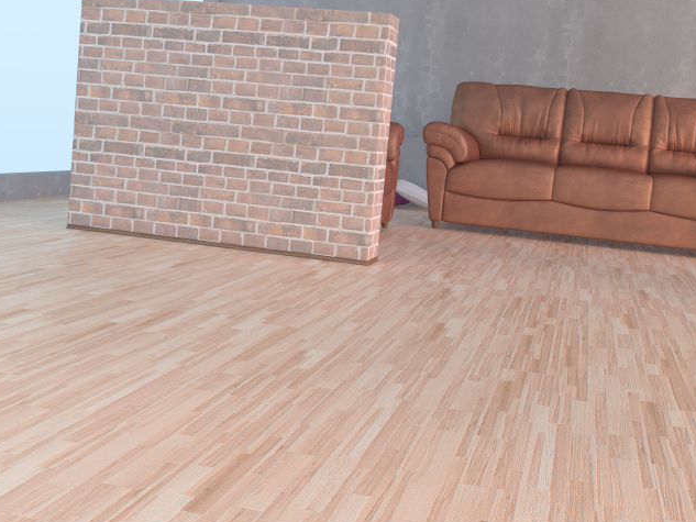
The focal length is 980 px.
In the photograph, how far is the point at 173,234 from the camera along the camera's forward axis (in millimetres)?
4327

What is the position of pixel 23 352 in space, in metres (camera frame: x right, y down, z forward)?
(-0.74, 0.21, 2.23)

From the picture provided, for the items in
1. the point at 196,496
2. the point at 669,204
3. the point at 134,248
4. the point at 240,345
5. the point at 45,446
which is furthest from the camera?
the point at 669,204

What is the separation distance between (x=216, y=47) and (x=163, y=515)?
3.07 meters

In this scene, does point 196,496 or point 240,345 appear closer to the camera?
point 196,496

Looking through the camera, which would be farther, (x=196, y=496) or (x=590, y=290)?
(x=590, y=290)

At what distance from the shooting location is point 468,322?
3084mm

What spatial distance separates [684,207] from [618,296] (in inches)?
75.8

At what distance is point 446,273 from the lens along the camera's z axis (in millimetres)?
4131

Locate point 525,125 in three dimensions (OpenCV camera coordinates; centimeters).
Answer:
(118, -90, 647)

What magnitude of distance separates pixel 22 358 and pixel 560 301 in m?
2.12

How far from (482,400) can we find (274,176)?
2.20m

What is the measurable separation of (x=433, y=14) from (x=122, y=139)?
12.7 feet

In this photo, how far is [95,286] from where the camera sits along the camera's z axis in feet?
10.2

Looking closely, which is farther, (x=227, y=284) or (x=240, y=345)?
(x=227, y=284)

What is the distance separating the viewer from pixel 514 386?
2343 millimetres

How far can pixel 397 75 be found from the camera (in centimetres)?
767

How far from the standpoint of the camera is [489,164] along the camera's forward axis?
5.87m

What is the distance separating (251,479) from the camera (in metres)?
1.59

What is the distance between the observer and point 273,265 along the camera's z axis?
12.8ft

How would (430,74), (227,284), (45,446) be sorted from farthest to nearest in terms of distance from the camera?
(430,74) → (227,284) → (45,446)

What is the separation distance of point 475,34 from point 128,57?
12.6ft

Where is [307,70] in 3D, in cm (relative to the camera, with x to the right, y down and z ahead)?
(-17, -81, 410)
